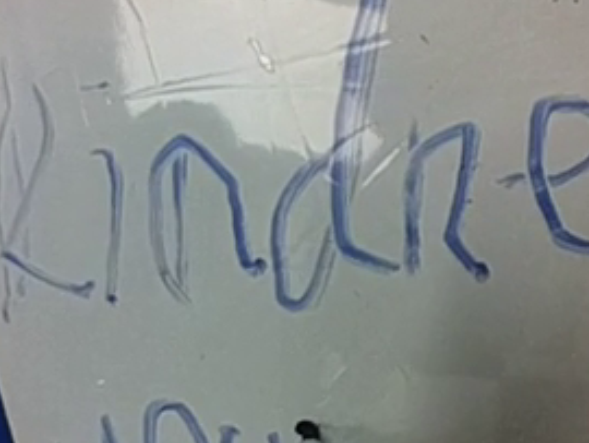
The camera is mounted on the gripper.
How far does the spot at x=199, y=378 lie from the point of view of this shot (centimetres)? 13.9 centimetres
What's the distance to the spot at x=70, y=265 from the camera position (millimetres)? 138 millimetres
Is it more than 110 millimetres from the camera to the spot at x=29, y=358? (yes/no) Yes
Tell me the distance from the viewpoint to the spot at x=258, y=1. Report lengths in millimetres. 119 millimetres
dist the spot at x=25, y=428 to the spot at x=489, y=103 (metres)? 0.114 metres
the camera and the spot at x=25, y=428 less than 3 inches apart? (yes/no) No
